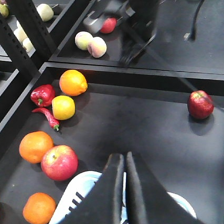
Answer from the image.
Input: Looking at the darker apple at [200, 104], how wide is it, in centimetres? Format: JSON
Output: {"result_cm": 6.9}
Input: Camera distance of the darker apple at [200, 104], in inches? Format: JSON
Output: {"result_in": 28.1}
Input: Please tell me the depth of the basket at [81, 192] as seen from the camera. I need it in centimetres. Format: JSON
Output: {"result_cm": 59.5}
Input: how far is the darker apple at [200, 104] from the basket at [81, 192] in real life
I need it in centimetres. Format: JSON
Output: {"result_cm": 38.8}
